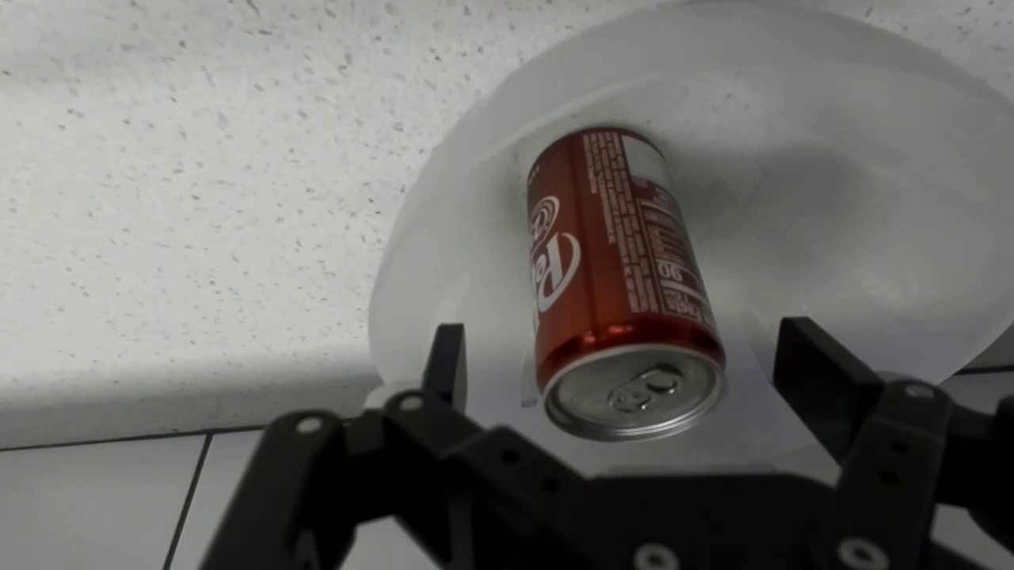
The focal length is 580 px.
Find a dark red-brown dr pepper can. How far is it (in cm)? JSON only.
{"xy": [610, 237], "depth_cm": 17.9}
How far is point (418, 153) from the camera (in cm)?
23.2
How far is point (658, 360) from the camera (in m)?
0.163
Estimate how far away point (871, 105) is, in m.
0.209
